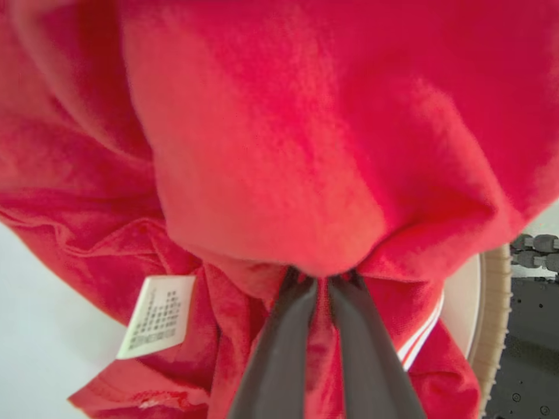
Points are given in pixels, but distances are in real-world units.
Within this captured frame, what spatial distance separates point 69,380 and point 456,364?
17.5 centimetres

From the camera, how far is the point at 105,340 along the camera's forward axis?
14.5cm

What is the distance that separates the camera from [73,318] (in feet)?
0.462

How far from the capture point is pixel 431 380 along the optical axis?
0.105 metres

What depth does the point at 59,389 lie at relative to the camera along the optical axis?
0.450 ft

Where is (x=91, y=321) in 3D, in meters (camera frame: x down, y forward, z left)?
(0.054, 0.144, 0.091)

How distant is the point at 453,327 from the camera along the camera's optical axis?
10.5cm

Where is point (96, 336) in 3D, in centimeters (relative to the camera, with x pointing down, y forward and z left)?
(6.2, 14.4, 8.9)

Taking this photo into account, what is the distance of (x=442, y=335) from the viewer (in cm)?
10.4

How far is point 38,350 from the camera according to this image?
13.5cm

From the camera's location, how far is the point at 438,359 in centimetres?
10.3

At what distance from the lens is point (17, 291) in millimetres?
131

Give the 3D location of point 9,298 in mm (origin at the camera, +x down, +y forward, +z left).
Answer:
(39, 130, 116)
